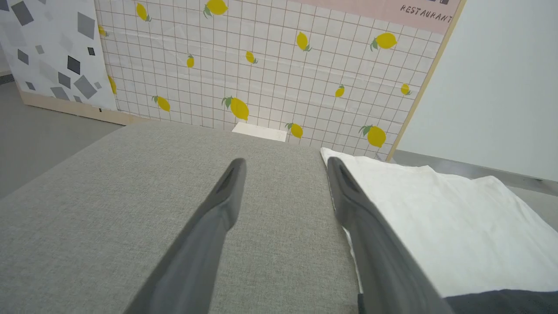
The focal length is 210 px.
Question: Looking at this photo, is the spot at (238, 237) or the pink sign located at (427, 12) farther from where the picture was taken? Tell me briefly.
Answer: It would be the pink sign located at (427, 12).

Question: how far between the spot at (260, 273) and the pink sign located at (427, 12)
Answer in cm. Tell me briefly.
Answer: Close to 89.9 cm.

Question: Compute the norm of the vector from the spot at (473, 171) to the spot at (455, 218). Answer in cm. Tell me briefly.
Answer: Close to 119.1 cm.

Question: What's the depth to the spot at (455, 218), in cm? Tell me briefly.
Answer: Close to 29.3 cm.

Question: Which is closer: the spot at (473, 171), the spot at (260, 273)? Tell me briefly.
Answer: Looks like the spot at (260, 273).

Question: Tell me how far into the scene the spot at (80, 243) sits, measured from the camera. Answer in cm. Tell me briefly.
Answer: The camera is 19.2 cm from the spot at (80, 243).

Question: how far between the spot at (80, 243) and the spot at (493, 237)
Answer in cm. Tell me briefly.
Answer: It's about 47.8 cm.

